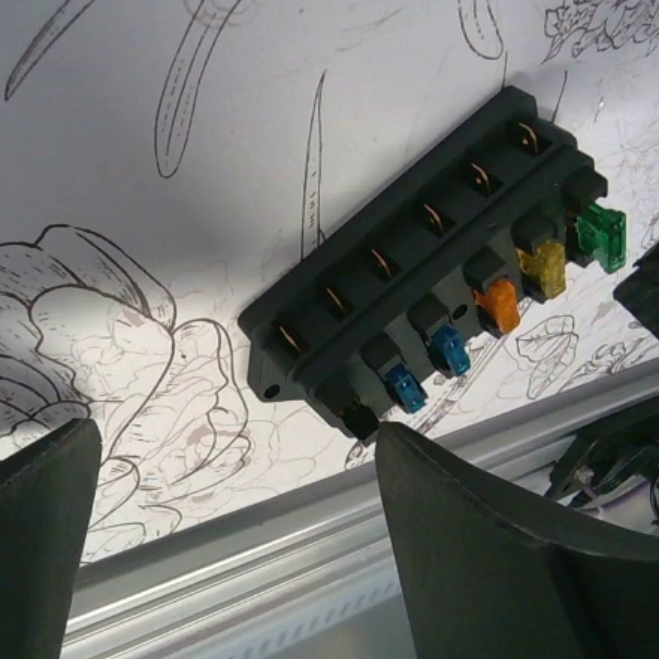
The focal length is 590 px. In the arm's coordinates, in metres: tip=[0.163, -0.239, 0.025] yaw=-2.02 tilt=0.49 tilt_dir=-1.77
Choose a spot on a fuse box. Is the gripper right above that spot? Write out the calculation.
Fuse box: at (422, 262)
Going straight down, the gripper lands at: (184, 377)
Offset right in the image ≈ 0.056 m
Offset up in the image ≈ 0.035 m
Image right, in the arm's axes = (cos(yaw), sin(yaw)) = (cos(-2.02), sin(-2.02)) = (-0.434, -0.901)
Image up, in the arm's axes = (-sin(yaw), cos(yaw)) = (0.901, -0.434)
Move = offset right × image right + offset up × image up = 0.056 × (-0.434, -0.901) + 0.035 × (0.901, -0.434) = (0.007, -0.066) m
Goal = tip + move = (0.163, -0.239) + (0.007, -0.066) = (0.170, -0.305) m
Distance to move = √(0.007² + (-0.066)²) = 0.066 m
Lined up (within 0.02 m)? 0.066 ≥ 0.02, so no
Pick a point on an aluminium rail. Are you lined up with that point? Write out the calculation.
Aluminium rail: at (257, 568)
Going straight down, the gripper lands at: (184, 377)
Offset right in the image ≈ 0.026 m
Offset up in the image ≈ -0.137 m
Image right, in the arm's axes = (cos(yaw), sin(yaw)) = (cos(-2.02), sin(-2.02)) = (-0.434, -0.901)
Image up, in the arm's axes = (-sin(yaw), cos(yaw)) = (0.901, -0.434)
Move = offset right × image right + offset up × image up = 0.026 × (-0.434, -0.901) + (-0.137) × (0.901, -0.434) = (-0.135, 0.036) m
Goal = tip + move = (0.163, -0.239) + (-0.135, 0.036) = (0.028, -0.203) m
Distance to move = √((-0.135)² + 0.036²) = 0.140 m
Lined up (within 0.02 m)? 0.140 ≥ 0.02, so no
